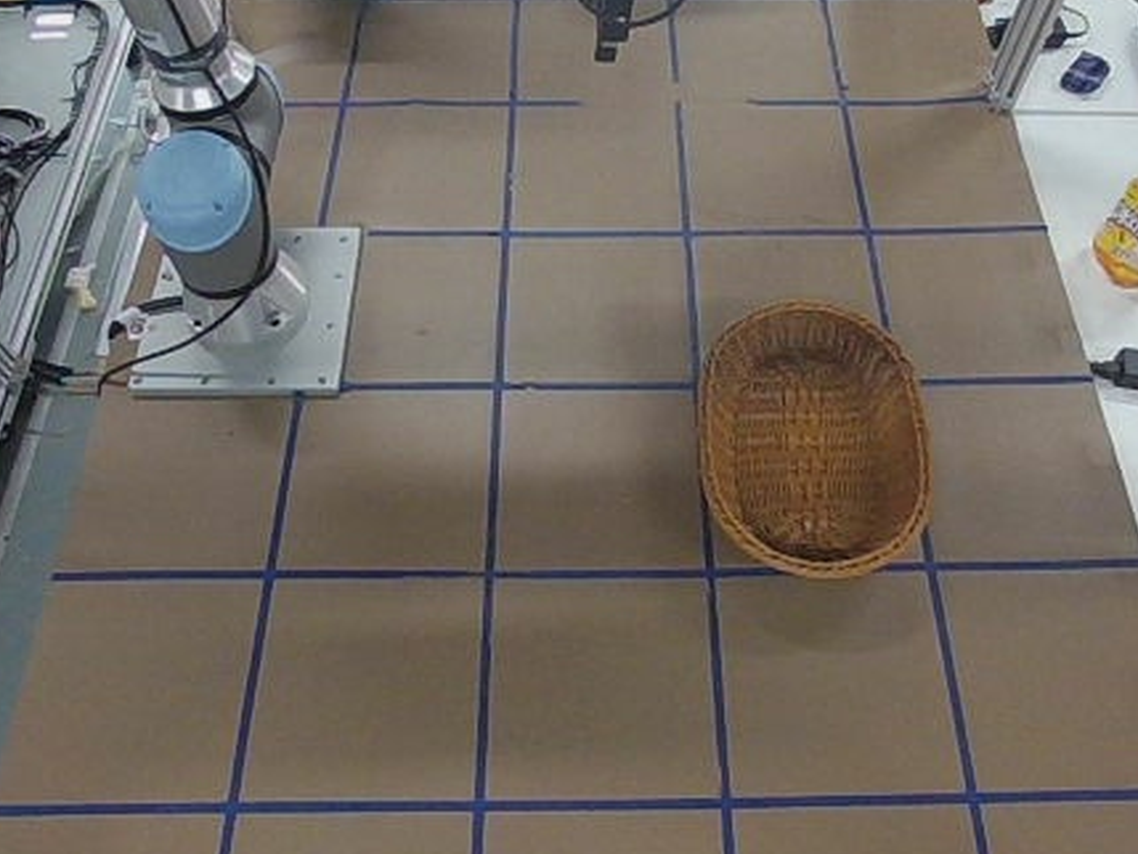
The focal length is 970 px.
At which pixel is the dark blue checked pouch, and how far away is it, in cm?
(1088, 70), 152.2 cm
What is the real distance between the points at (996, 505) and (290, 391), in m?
0.835
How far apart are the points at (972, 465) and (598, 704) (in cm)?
51.0
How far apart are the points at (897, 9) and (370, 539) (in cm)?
115.1
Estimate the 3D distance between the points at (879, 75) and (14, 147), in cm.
197.1
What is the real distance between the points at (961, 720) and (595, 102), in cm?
96.6
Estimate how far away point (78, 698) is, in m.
1.001
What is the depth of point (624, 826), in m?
0.936
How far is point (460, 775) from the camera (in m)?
0.960
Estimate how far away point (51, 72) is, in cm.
243.4
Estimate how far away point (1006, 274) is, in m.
1.258
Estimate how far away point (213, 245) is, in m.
1.046
